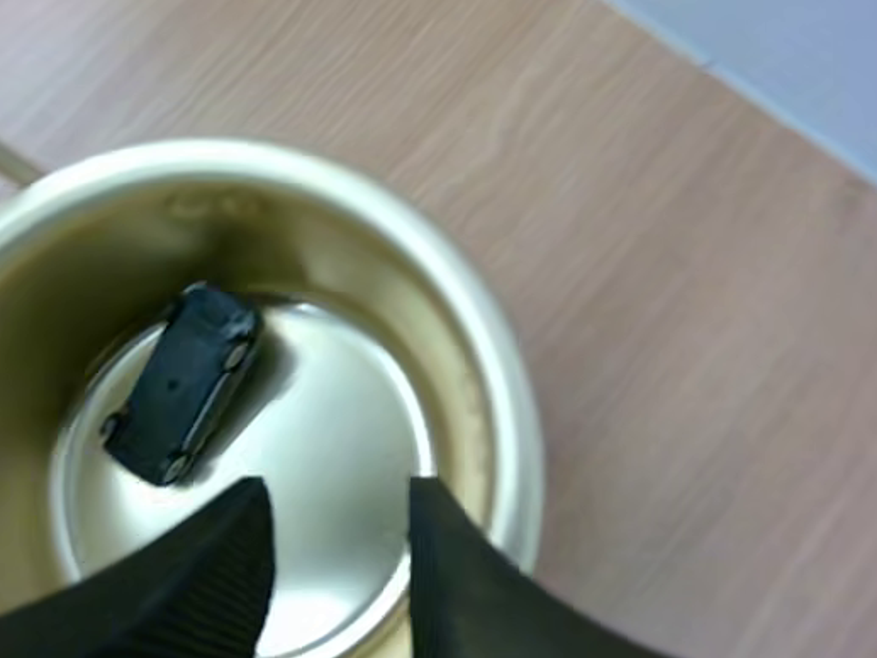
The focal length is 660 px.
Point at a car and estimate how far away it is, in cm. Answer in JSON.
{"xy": [185, 382], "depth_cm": 19.9}
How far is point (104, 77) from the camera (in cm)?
25.8
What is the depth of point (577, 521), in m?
0.21
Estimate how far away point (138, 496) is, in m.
0.21
